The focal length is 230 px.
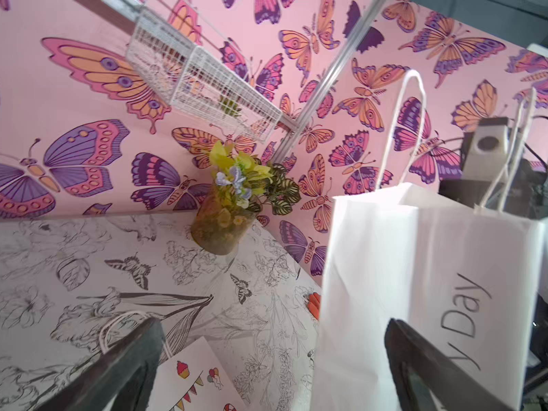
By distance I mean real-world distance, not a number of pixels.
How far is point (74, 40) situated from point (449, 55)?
37.65 inches

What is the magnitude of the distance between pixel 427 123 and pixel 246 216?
2.144 ft

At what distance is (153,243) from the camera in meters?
0.56

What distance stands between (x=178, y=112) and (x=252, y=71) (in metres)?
0.24

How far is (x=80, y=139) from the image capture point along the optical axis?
43.5 centimetres

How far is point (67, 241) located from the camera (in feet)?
1.44

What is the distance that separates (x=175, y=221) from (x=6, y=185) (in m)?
0.33

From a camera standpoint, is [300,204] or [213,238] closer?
[213,238]

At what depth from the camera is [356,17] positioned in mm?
819

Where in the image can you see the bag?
(421,270)

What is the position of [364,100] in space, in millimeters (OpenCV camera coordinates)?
(331, -362, 838)

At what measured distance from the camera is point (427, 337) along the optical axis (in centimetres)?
18.7

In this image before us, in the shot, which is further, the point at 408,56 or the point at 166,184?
the point at 408,56

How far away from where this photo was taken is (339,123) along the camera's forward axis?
88.2 cm

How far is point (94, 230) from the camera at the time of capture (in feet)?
1.61

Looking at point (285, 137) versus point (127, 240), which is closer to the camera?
point (127, 240)

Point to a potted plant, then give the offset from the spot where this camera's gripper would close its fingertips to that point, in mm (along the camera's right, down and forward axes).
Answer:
(224, 220), offset (-135, -11, 532)

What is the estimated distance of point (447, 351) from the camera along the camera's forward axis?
17.9 centimetres

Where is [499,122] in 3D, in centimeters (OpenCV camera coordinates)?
(28.5, -9.8, 28.7)
